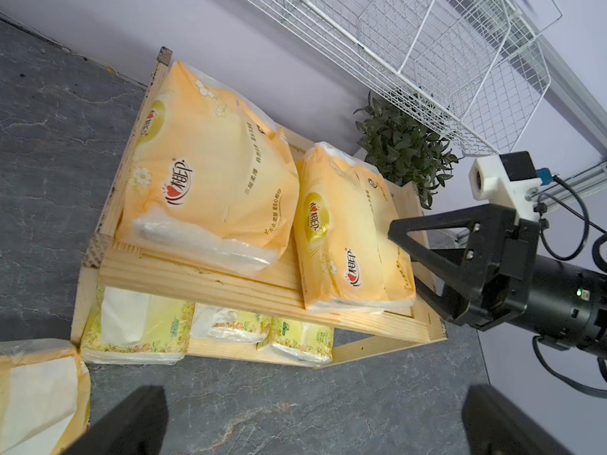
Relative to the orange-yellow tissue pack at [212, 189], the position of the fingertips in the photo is lower.
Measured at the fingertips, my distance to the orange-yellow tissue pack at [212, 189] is 136 mm.
